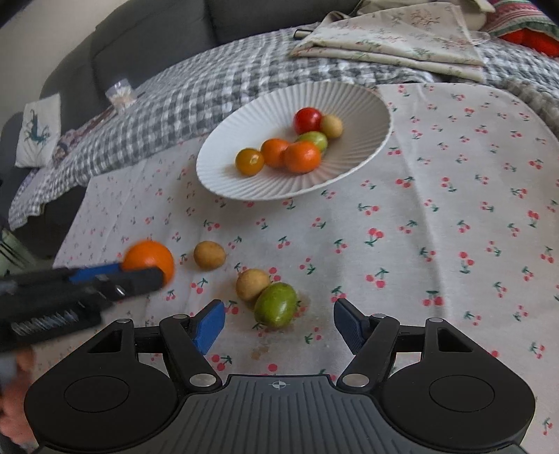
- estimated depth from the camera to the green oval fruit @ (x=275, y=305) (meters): 0.173
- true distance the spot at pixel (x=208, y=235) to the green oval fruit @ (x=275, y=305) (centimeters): 11.9
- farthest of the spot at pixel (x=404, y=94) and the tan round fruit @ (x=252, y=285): spot at pixel (x=404, y=94)
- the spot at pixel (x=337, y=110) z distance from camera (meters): 0.278
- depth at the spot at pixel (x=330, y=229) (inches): 8.5
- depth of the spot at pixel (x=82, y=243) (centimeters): 35.3
